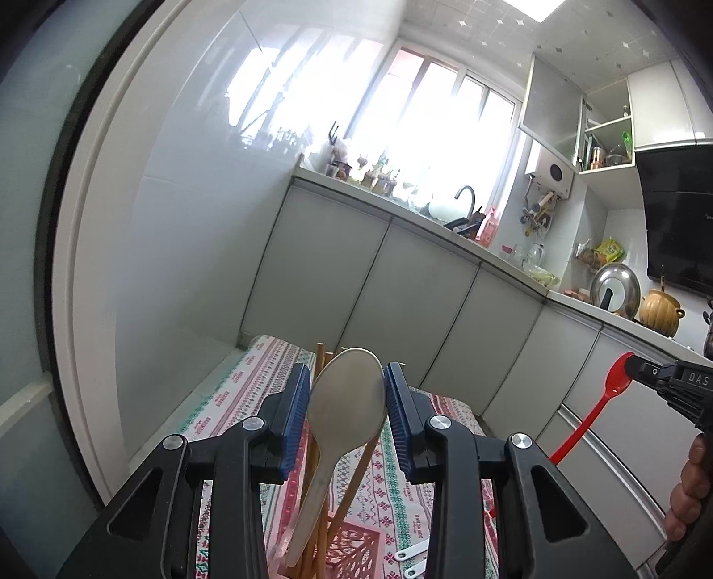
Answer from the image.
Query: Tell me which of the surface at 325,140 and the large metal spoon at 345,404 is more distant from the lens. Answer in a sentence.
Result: Comparing the large metal spoon at 345,404 and the surface at 325,140, the more distant object is the surface at 325,140.
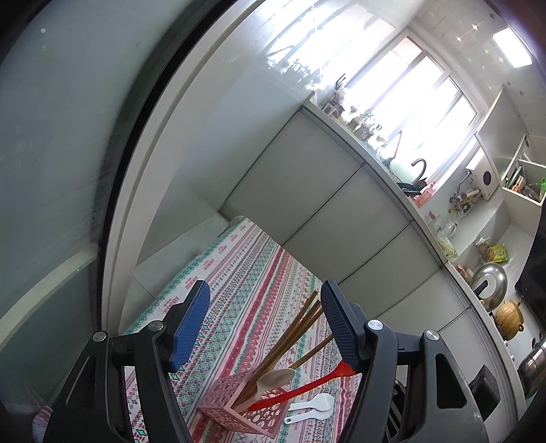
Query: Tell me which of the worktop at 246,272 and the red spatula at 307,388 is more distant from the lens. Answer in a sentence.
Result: Comparing the red spatula at 307,388 and the worktop at 246,272, the more distant object is the worktop.
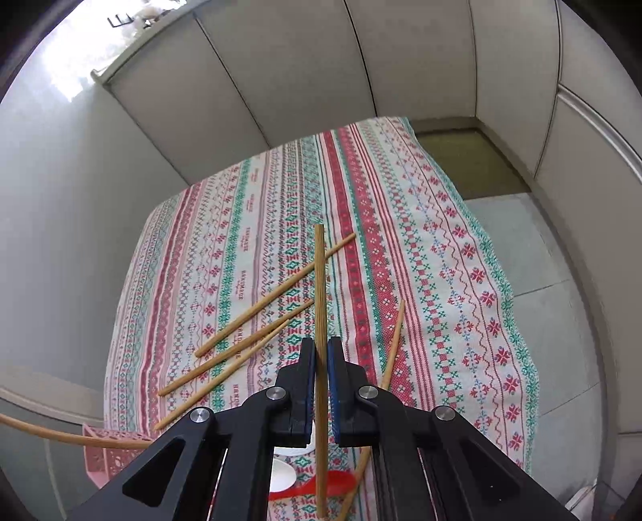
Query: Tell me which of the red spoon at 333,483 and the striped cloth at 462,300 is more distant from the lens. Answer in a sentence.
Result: Comparing the striped cloth at 462,300 and the red spoon at 333,483, the more distant object is the striped cloth.
